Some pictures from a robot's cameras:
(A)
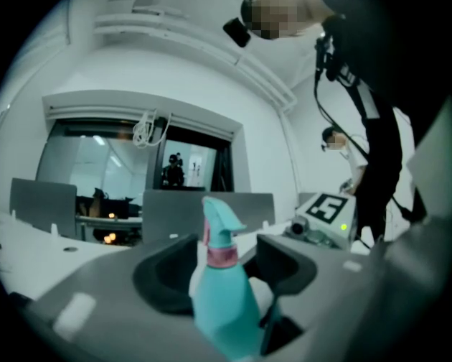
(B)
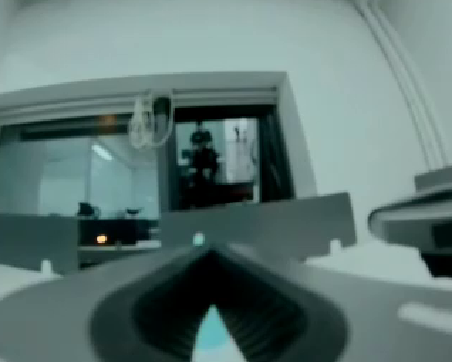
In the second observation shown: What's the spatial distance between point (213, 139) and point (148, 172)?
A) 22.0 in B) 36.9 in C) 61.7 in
A
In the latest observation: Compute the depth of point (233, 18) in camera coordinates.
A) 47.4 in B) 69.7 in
A
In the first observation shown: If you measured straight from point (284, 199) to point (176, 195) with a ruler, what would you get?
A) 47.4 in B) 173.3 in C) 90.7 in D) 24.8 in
A
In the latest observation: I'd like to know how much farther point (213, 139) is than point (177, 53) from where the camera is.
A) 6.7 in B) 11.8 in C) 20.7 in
C
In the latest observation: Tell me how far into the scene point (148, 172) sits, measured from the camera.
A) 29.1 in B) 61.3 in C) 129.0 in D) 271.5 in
B
